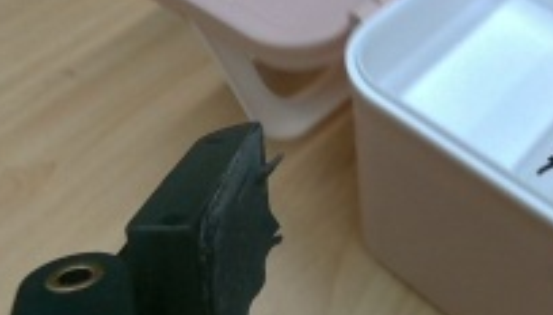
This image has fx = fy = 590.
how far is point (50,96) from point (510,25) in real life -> 28.3 cm
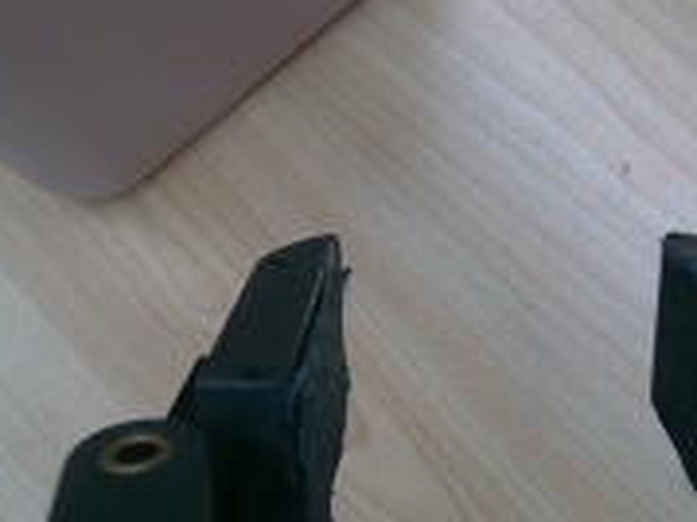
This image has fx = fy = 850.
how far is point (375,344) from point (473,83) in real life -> 8.0 cm
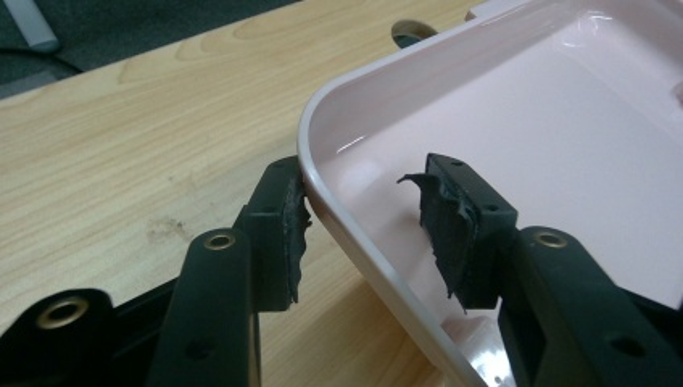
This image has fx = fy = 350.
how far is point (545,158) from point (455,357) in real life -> 13.7 cm
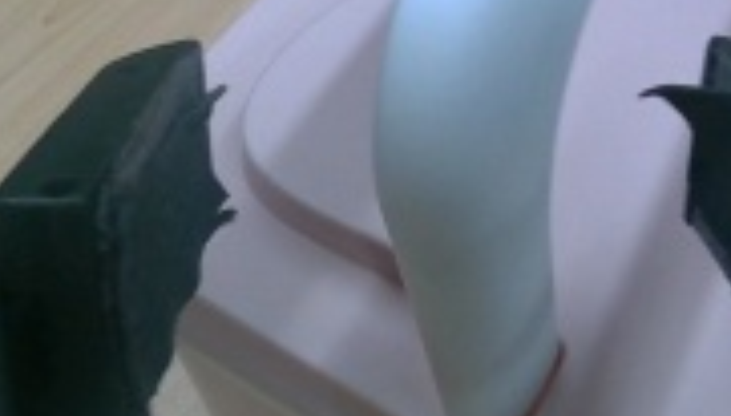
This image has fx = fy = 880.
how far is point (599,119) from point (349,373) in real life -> 7.5 cm
